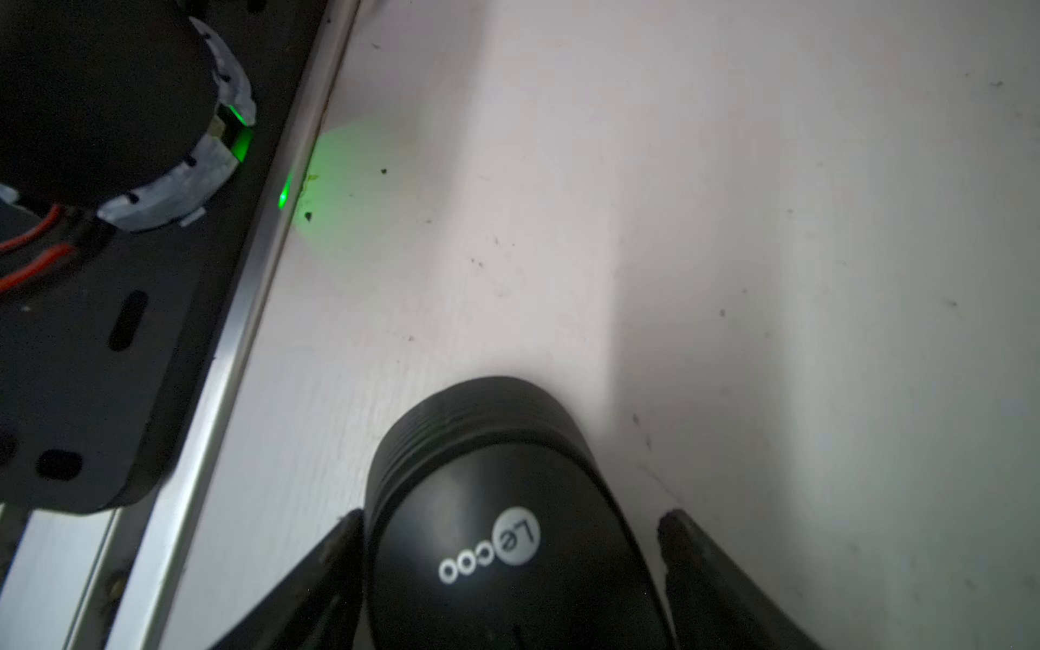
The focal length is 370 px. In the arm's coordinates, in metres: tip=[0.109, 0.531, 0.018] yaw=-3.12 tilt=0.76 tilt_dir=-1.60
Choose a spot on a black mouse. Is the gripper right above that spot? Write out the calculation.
Black mouse: pixel (494, 540)
Going straight down, the gripper lands at: (519, 529)
Offset right in the image ≈ -0.006 m
Offset up in the image ≈ 0.004 m
Image right, in the arm's axes = (cos(yaw), sin(yaw)) = (cos(-3.12), sin(-3.12)) = (-1.000, -0.022)
Image up, in the arm's axes = (-sin(yaw), cos(yaw)) = (0.022, -1.000)
Move = offset right × image right + offset up × image up = -0.006 × (-1.000, -0.022) + 0.004 × (0.022, -1.000) = (0.006, -0.004) m
Goal = tip + move = (0.109, 0.531) + (0.006, -0.004) = (0.115, 0.527) m
Distance to move = √(0.006² + (-0.004)²) = 0.007 m
Lined up (within 0.02 m)? 0.007 < 0.02, so yes
